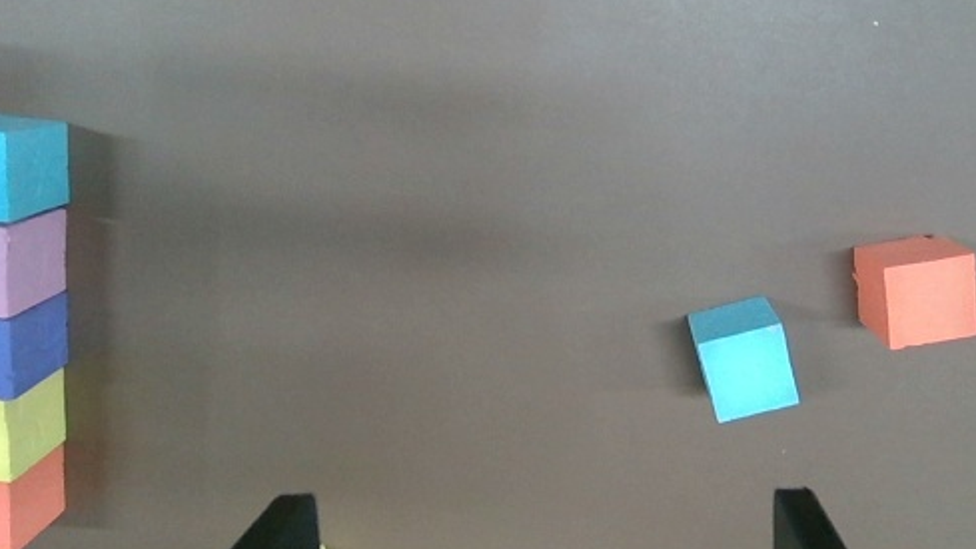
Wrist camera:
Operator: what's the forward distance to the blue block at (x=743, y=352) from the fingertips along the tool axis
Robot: 13.8 inches
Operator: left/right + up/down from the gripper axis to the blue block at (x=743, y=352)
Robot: right 4.4 inches, down 2.8 inches
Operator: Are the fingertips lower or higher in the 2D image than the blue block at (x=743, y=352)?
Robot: lower
